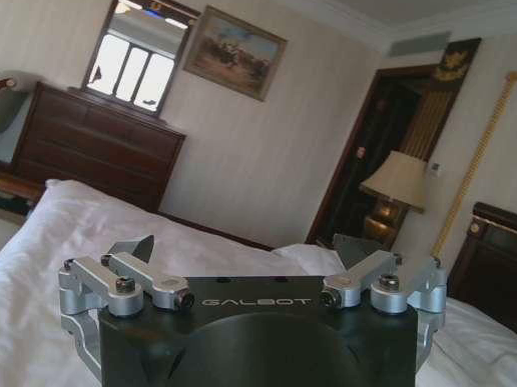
[INFO] the framed painting width: 2.6ft
[INFO] the lamp distance from viewpoint: 8.1ft
[INFO] front-most of the framed painting, the dark dresser: the dark dresser
